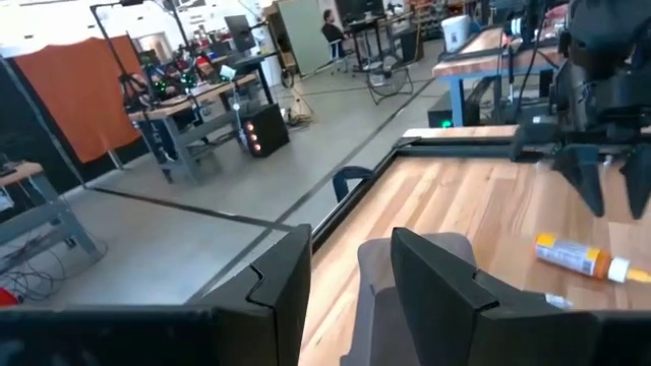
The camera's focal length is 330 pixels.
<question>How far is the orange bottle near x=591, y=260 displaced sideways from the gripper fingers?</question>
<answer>Close to 302mm to the right.</answer>
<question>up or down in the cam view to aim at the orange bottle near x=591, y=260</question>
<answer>I'd say down.</answer>
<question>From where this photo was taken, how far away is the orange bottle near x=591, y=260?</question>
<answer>Around 387mm.</answer>
